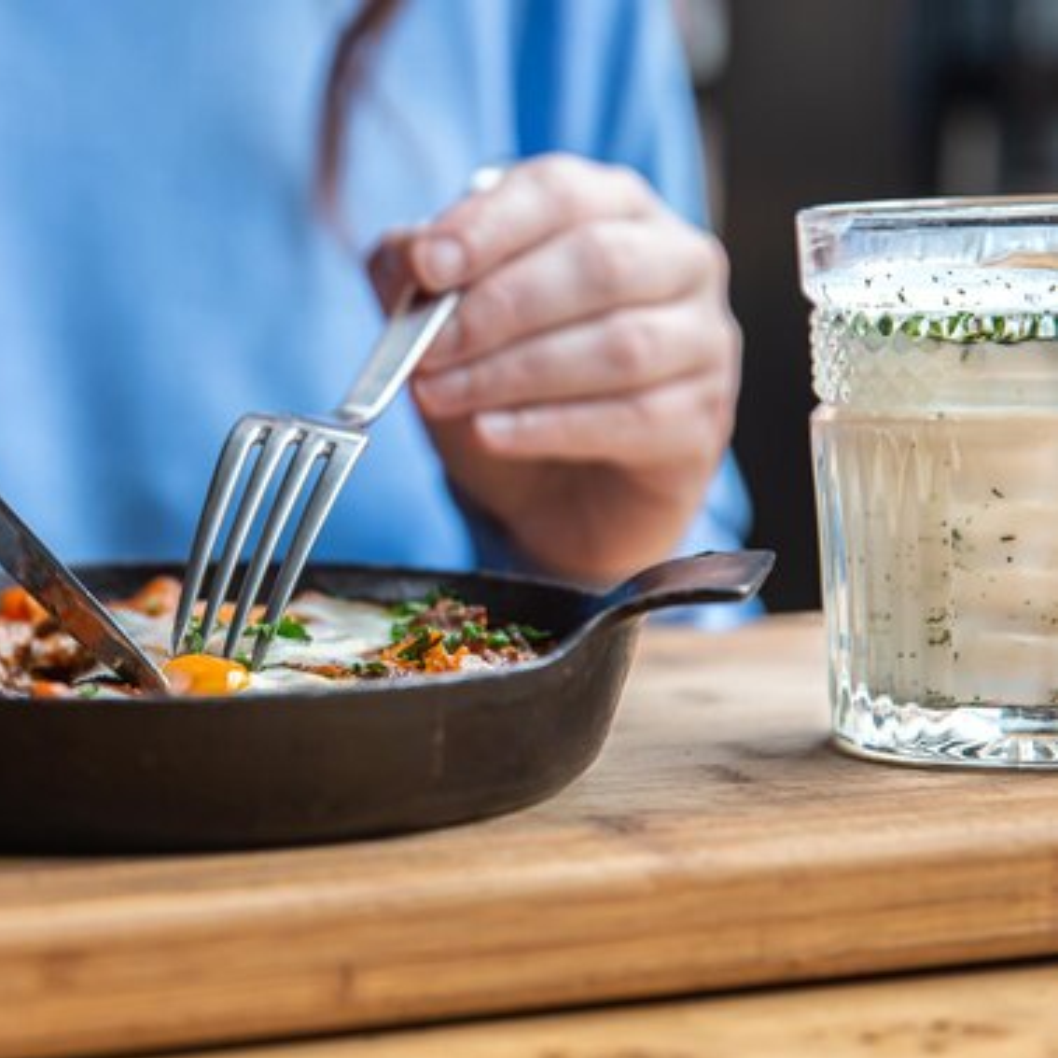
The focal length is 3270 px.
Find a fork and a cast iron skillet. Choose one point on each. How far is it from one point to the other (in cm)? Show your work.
Fork: at (306, 454), depth ≈ 75.2 cm
Cast iron skillet: at (130, 743), depth ≈ 60.3 cm
Gap across the image ≈ 7.0 cm
Depth gap = 75.2 − 60.3 = 14.9 cm
Distance = √(gap across the image² + depth gap²) = √(7.0² + 14.9²) = 16.5 cm
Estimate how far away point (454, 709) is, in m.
0.618
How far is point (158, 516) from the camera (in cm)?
105.0
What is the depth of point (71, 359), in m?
1.052
